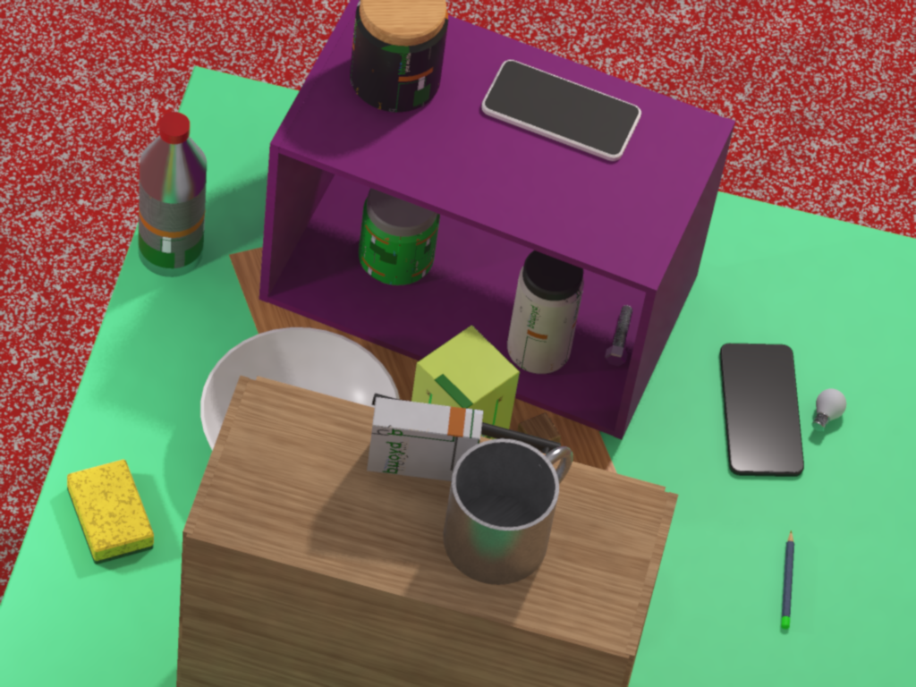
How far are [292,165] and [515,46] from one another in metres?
0.247

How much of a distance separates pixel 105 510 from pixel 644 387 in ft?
1.825

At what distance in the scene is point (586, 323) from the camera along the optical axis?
3566mm

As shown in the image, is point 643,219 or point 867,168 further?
point 867,168

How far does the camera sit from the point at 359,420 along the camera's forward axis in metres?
2.998

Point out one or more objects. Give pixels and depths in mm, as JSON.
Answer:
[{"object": "bottle", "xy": [172, 199], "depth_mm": 3459}, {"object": "box", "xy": [420, 437], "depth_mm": 2920}]

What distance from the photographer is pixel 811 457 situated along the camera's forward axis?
351.2 cm

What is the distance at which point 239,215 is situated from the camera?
3.619m

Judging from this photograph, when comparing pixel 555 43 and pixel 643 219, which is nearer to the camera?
pixel 643 219

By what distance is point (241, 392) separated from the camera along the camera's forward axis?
300.4 centimetres

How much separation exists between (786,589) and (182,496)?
0.593 m

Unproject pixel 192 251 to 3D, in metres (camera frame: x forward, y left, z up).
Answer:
(3.547, 0.266, 0.092)

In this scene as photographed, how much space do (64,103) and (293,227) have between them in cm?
107.9

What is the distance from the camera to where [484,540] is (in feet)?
9.404

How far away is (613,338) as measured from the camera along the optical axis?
3.559m

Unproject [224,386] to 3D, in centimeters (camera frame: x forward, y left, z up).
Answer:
(345.9, 22.8, -4.3)

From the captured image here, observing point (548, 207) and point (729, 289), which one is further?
point (729, 289)

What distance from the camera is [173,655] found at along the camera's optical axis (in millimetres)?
3325
